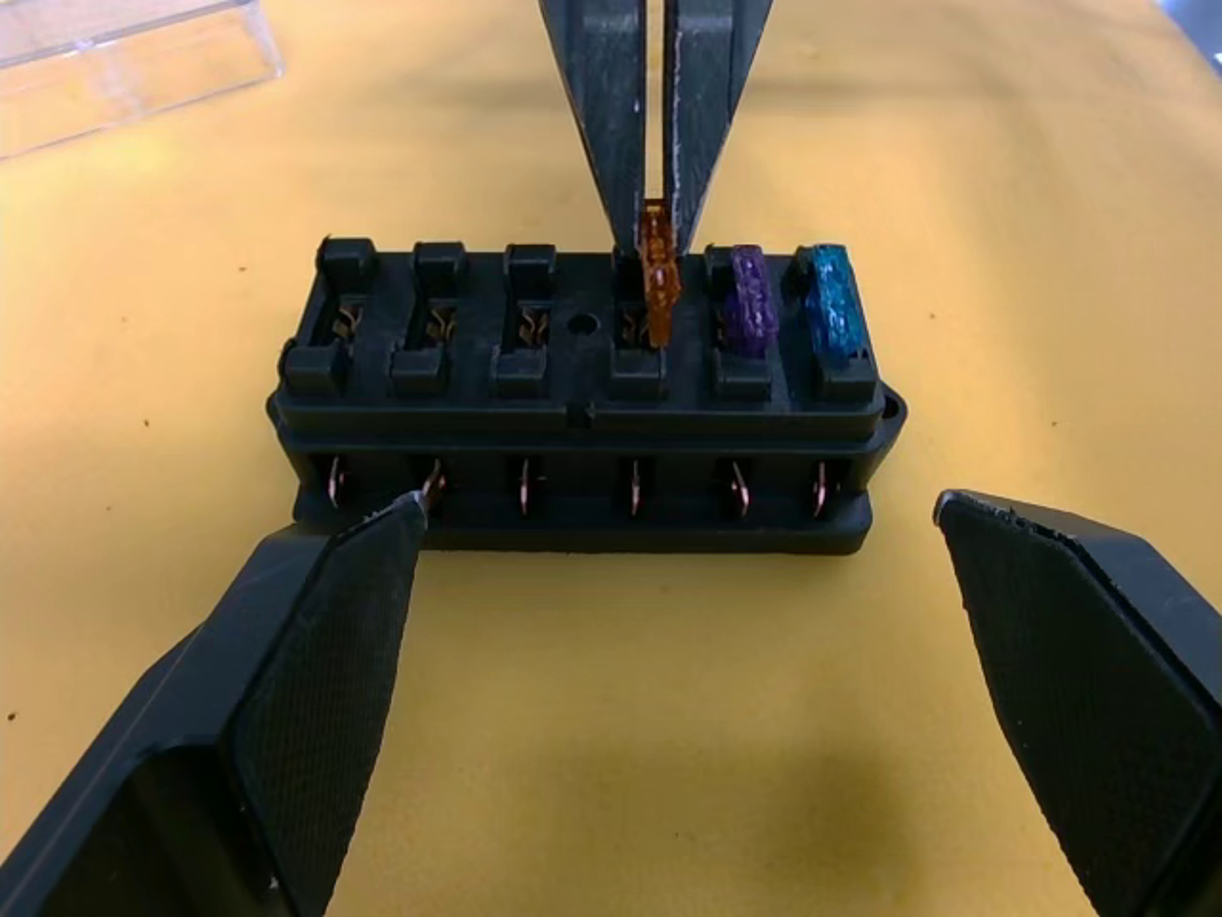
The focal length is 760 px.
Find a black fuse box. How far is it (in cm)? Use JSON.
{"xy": [499, 367], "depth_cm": 10.9}
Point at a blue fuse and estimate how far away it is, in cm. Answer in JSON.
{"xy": [833, 300], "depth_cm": 11.3}
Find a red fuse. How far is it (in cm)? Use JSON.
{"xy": [659, 266], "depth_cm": 11.2}
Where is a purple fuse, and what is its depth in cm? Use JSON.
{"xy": [749, 314], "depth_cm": 11.2}
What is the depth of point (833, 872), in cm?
9.6
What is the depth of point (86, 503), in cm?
13.1
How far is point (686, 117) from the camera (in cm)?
10.4
